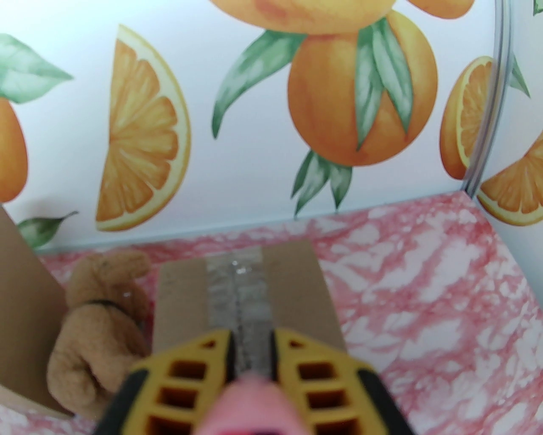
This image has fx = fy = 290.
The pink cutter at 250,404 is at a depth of 0.049 m.
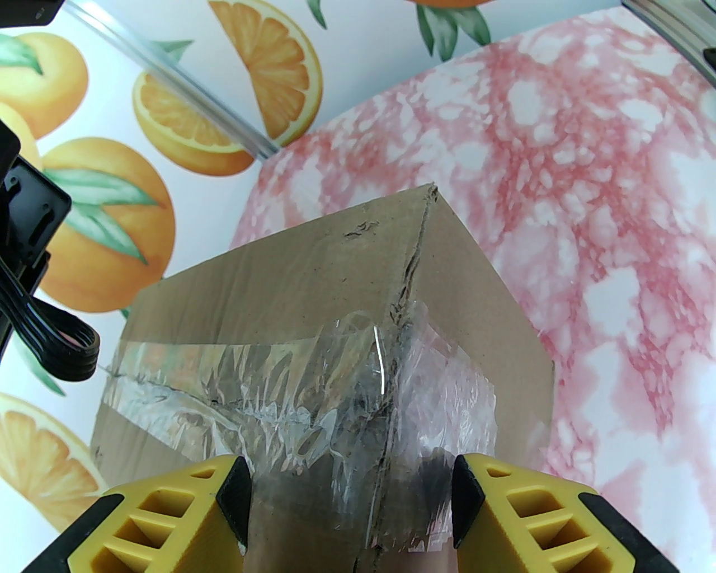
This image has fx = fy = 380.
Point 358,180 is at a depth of 0.439 m.
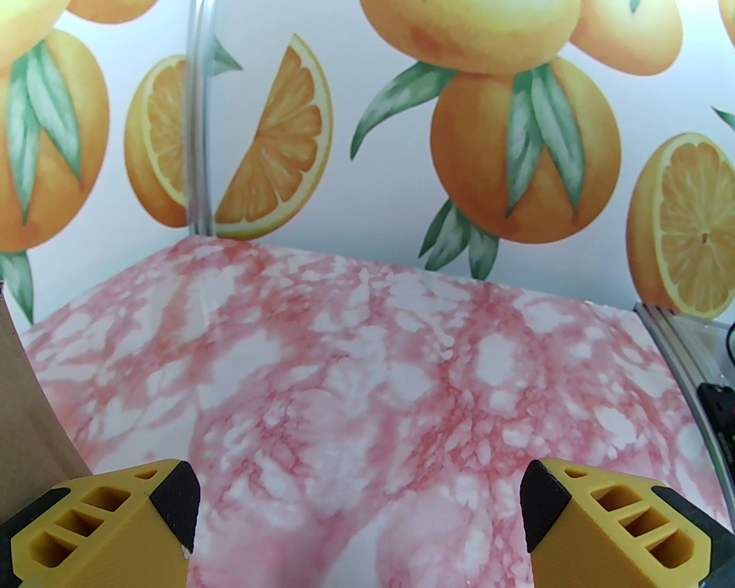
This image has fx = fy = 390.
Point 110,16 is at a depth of 0.315 m.
